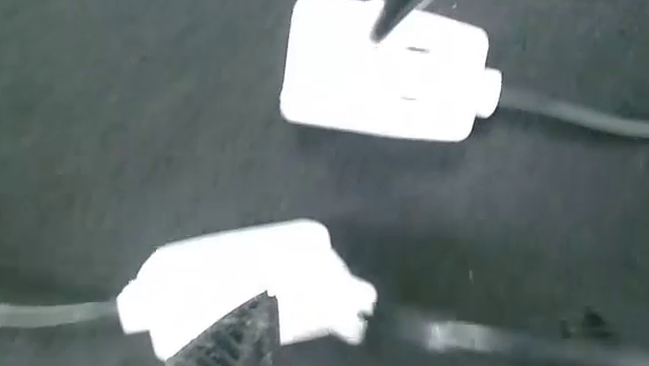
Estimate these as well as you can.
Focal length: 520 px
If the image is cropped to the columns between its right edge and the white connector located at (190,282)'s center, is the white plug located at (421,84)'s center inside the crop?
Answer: yes
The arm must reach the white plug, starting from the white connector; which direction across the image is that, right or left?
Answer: right
